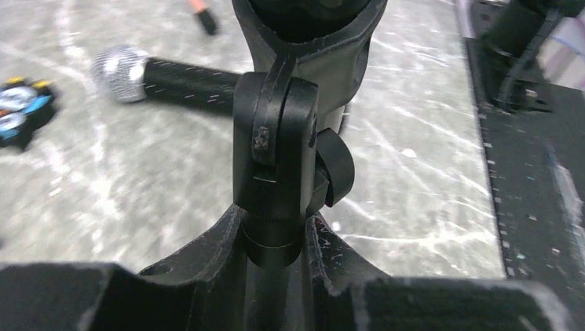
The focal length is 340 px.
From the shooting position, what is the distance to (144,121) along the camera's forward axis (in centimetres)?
31.6

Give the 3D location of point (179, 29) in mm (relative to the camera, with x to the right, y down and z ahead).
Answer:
(-132, -159, 395)

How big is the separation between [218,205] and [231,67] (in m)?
0.165

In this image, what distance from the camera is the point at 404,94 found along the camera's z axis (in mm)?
362

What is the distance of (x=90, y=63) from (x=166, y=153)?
149 millimetres

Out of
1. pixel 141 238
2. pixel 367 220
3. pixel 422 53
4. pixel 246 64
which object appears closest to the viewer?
pixel 141 238

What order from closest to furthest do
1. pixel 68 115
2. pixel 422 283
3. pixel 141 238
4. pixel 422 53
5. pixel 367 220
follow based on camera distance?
1. pixel 422 283
2. pixel 141 238
3. pixel 367 220
4. pixel 68 115
5. pixel 422 53

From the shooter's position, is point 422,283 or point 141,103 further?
point 141,103

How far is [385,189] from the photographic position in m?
0.294

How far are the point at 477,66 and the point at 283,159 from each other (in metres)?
0.401

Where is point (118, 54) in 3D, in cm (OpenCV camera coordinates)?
(-15.1, -9.7, 29.3)

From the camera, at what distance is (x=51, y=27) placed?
0.380 metres

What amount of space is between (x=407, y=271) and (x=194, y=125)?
0.223 metres

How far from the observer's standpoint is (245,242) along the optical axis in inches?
4.49

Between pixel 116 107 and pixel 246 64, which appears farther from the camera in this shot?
pixel 246 64

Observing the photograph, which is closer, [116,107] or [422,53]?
[116,107]

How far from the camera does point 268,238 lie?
4.35 inches

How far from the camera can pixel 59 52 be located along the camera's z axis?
359 millimetres

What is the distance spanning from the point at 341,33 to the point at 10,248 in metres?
0.282

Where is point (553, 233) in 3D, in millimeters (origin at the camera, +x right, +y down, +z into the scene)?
(219, 57, 280)

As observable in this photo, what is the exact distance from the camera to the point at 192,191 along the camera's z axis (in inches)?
10.99

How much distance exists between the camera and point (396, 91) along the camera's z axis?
364 millimetres

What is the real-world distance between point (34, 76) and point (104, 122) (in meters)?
0.102
